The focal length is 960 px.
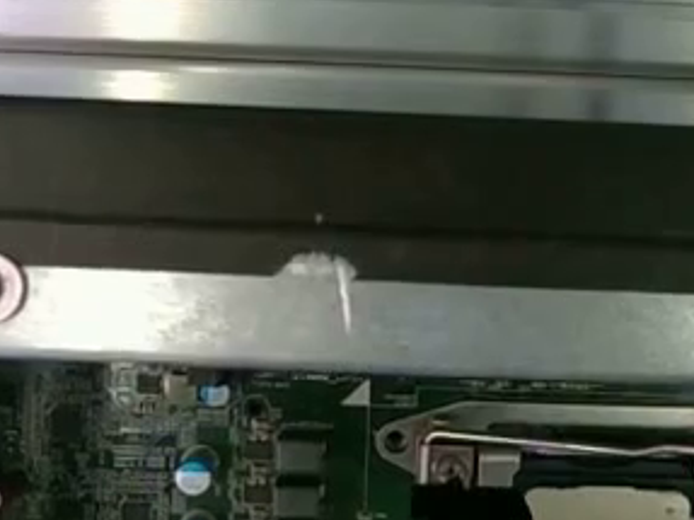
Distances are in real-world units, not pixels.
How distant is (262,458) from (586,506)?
0.247 feet

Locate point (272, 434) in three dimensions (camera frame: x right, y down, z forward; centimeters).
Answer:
(-1.7, 4.0, 22.9)

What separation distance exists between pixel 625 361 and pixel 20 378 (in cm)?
18.7

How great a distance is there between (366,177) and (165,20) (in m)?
0.184

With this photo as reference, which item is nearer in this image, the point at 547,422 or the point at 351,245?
the point at 351,245

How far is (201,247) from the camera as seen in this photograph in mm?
69

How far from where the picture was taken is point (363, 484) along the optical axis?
230 millimetres

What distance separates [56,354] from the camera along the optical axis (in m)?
0.071

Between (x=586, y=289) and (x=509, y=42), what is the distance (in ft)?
0.595

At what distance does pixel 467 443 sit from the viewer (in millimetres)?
225

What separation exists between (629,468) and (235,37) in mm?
141

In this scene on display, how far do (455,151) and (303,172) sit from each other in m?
0.011

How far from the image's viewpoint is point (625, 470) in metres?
0.222

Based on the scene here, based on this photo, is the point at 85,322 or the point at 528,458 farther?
the point at 528,458

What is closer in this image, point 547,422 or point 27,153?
point 27,153

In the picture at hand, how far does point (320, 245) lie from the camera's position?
6.9 cm

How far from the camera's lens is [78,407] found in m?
0.230

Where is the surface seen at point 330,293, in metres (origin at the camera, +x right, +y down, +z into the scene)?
(-0.001, 0.002, 0.070)

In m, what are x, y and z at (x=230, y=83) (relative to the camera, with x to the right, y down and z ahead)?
(-0.029, -0.045, 0.241)

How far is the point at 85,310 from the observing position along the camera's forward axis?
7.1 cm

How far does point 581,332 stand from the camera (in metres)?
0.070
